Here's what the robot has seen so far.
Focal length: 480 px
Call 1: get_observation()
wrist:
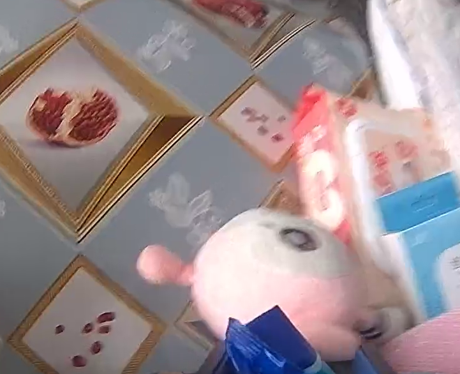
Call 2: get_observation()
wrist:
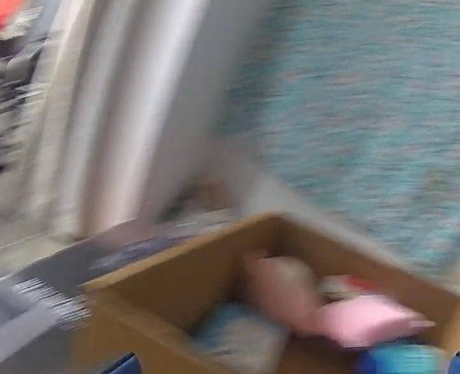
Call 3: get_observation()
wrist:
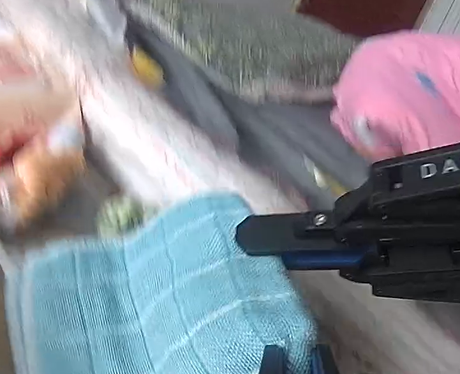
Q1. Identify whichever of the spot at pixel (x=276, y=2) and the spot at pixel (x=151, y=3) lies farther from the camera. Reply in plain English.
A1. That would be the spot at pixel (x=276, y=2).

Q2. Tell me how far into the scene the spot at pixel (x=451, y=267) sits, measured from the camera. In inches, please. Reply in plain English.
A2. About 7.1 inches.

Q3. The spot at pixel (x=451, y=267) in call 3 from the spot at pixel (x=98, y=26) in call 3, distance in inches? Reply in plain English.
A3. Roughly 17.5 inches.

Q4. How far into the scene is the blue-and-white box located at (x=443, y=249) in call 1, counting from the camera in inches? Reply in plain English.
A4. I'd say 10.5 inches.

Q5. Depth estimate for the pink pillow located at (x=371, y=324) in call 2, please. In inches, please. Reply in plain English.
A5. Around 19.1 inches.

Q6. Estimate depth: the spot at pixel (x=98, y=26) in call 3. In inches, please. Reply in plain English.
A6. 19.4 inches or so.

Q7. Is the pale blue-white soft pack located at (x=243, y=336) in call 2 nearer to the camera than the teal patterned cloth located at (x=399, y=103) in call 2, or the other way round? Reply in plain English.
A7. The pale blue-white soft pack is nearer.

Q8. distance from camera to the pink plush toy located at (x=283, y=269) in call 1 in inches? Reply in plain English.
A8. The pink plush toy located at (x=283, y=269) in call 1 sits about 9.2 inches away.

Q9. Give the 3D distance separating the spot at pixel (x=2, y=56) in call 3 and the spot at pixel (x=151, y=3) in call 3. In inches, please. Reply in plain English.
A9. Roughly 11.2 inches.

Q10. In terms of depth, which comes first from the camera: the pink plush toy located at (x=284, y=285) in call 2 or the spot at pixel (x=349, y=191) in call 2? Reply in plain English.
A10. The pink plush toy located at (x=284, y=285) in call 2 is nearer.

